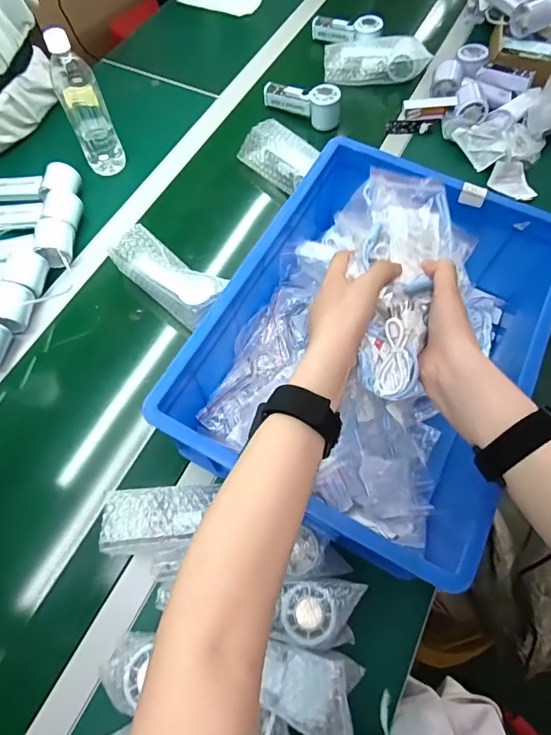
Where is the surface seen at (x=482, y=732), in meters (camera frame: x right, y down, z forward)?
(0.217, 0.383, 0.460)

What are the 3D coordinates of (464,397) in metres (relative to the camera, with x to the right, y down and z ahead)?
(0.143, 0.023, 0.333)

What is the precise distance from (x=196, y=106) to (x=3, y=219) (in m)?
0.494

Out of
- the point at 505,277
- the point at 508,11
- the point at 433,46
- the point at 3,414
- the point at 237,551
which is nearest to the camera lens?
the point at 237,551

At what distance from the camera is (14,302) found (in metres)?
0.637

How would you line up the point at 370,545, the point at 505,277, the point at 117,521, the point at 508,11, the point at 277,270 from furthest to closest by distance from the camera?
the point at 508,11, the point at 505,277, the point at 277,270, the point at 117,521, the point at 370,545

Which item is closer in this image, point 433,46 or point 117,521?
point 117,521

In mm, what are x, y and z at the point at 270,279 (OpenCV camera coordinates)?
(-7, -116, 583)

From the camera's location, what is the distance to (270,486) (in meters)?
0.280

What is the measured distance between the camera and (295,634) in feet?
1.475

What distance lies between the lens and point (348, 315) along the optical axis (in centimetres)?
33.3

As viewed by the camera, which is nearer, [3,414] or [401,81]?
[3,414]

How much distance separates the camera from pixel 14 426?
0.748m

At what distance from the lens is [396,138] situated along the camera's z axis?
84.1cm

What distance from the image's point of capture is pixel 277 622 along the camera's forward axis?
456 millimetres

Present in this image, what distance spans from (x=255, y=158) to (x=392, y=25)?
45.64 inches

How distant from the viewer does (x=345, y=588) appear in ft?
1.513

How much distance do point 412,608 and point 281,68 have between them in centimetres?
101.4

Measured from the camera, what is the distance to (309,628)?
0.451m

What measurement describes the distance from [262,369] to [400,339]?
0.916 feet

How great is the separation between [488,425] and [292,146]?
0.615 m

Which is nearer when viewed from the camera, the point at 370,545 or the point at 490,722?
the point at 370,545

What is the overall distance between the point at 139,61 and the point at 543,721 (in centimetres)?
179.9
